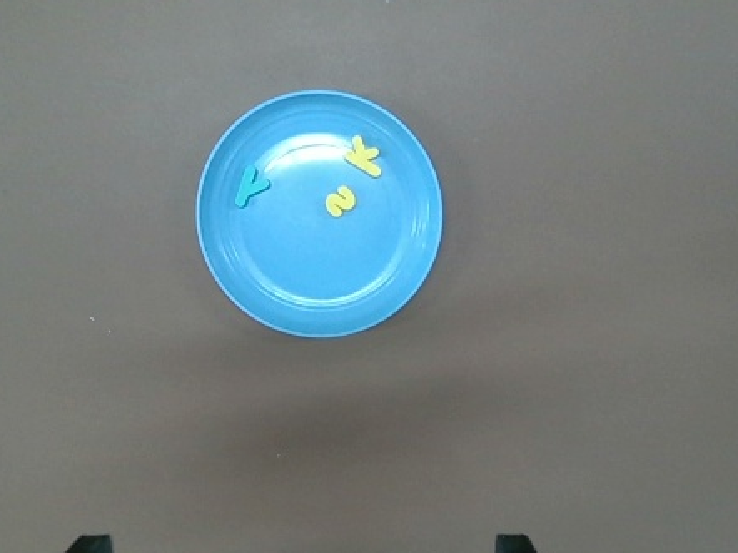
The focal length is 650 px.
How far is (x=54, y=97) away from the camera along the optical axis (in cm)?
52.2

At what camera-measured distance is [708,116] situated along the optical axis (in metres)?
0.551

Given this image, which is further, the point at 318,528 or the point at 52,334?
the point at 318,528

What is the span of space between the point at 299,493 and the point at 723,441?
1.288ft

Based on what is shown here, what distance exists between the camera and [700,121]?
551 mm

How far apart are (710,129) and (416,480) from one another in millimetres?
394

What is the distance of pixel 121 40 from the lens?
0.519m

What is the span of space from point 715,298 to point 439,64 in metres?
0.315

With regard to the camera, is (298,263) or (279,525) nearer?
(298,263)

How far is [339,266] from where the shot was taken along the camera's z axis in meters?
0.547

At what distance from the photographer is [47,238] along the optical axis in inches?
21.19

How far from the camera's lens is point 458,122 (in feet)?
1.778

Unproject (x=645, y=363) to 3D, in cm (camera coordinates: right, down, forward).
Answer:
(24.6, 7.8, 58.1)

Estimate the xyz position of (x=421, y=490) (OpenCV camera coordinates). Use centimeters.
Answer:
(4.8, 19.7, 58.8)

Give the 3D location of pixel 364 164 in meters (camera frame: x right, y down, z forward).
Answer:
(-0.004, -0.091, 0.534)

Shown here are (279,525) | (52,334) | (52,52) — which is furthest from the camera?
(279,525)

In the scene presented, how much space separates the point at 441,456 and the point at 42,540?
14.88 inches

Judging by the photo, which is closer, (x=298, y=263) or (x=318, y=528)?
(x=298, y=263)

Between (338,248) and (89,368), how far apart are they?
24.3 cm

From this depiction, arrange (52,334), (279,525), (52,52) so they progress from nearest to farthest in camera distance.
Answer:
(52,52)
(52,334)
(279,525)

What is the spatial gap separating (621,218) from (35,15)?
1.668 feet

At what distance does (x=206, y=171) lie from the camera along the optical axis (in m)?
0.513

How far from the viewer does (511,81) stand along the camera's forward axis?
21.22 inches
